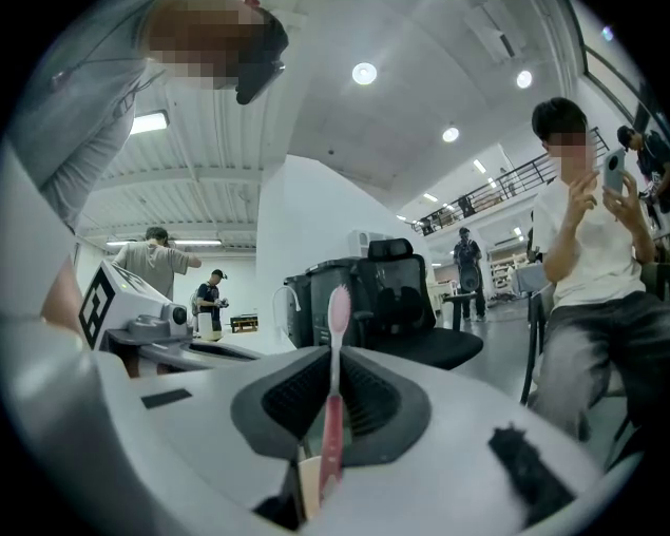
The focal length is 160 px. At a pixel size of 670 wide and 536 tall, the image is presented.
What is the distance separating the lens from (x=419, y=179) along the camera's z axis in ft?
17.715

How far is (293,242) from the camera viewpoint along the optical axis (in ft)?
7.505

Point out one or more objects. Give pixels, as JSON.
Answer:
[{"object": "seated person", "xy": [589, 250]}]

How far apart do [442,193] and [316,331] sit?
306.41 inches

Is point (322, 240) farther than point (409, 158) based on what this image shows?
No

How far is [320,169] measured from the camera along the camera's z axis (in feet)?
9.617

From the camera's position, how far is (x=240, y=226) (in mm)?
3255

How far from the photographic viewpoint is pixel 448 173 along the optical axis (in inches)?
179.79

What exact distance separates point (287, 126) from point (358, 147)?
4.262 metres

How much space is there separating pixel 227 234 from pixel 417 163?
6.834 m

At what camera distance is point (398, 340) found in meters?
0.838

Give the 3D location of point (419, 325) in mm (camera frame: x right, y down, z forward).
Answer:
(580, 396, 986)

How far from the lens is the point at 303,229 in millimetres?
2418

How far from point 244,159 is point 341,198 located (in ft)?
5.959

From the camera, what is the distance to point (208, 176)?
1664mm

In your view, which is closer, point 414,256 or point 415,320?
point 415,320

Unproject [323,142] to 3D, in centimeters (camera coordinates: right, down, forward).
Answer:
(-36.0, -382.9, 415.0)

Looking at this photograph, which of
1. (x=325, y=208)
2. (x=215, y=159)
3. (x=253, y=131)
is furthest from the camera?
(x=325, y=208)
